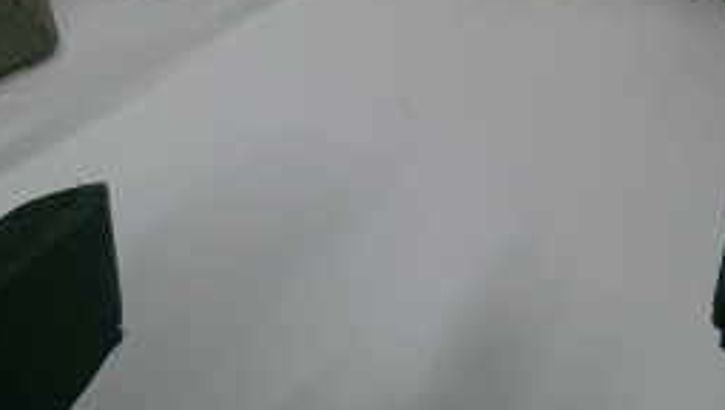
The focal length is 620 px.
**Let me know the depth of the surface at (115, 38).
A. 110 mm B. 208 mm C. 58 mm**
B

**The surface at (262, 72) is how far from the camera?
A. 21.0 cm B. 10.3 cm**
A

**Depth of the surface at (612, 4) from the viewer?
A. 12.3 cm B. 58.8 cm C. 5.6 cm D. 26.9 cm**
D

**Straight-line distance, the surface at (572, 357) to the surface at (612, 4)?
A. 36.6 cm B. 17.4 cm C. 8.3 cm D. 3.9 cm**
B

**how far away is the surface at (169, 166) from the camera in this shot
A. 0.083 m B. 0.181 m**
B

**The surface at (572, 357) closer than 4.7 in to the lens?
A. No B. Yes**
A

